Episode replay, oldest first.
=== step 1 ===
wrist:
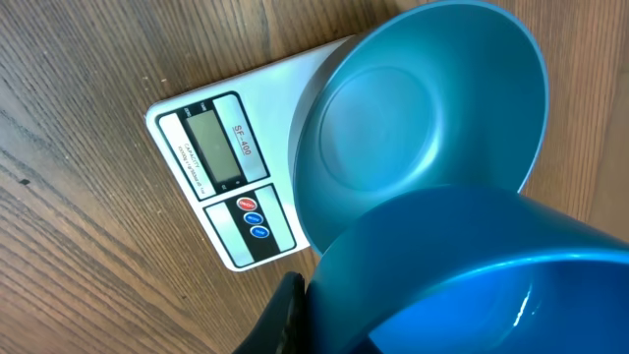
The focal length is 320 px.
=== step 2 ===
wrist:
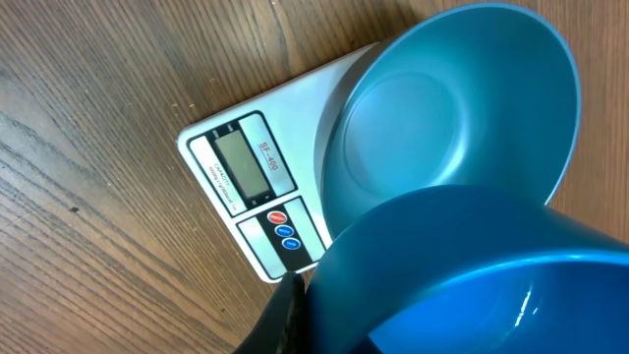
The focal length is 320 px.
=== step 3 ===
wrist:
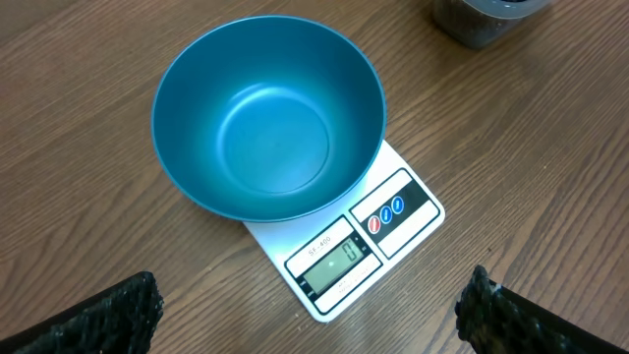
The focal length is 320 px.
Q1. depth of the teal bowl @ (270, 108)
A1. roughly 300 mm

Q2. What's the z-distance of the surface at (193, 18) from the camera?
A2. roughly 385 mm

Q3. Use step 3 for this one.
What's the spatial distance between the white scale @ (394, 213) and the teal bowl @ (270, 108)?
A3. roughly 149 mm

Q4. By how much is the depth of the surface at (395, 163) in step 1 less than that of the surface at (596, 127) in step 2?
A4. 104 mm

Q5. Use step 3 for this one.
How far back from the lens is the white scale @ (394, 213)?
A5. roughly 288 mm

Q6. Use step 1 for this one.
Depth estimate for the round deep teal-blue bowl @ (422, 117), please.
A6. roughly 241 mm

